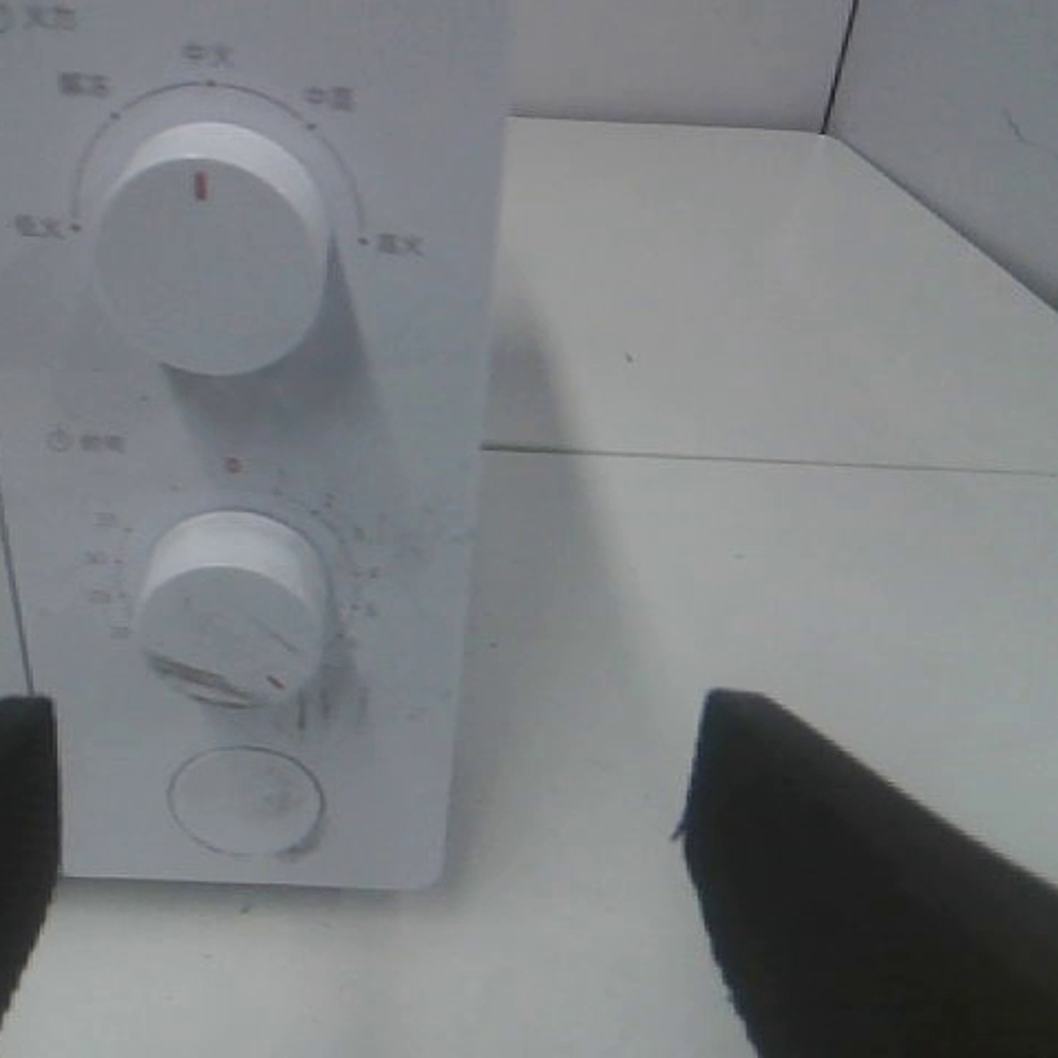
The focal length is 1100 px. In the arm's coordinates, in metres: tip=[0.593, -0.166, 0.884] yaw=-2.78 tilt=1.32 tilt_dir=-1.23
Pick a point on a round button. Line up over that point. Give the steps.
Round button: at (246, 800)
Spot straight below the gripper: below the picture
Offset right in the picture ≈ -0.016 m
Offset up in the picture ≈ 0.090 m
Picture right, in the arm's axes = (cos(yaw), sin(yaw)) = (cos(-2.78), sin(-2.78)) = (-0.935, -0.354)
Picture up, in the arm's axes = (-sin(yaw), cos(yaw)) = (0.354, -0.935)
Move = offset right · picture right + offset up · picture up = -0.016 · (-0.935, -0.354) + 0.090 · (0.354, -0.935) = (0.047, -0.078) m
New position = tip + move = (0.593, -0.166) + (0.047, -0.078) = (0.640, -0.244) m
Length of the move = √(0.047² + (-0.078)²) = 0.091 m
Lined up to begin with (within 0.02 m)? 0.091 ≥ 0.02, so no
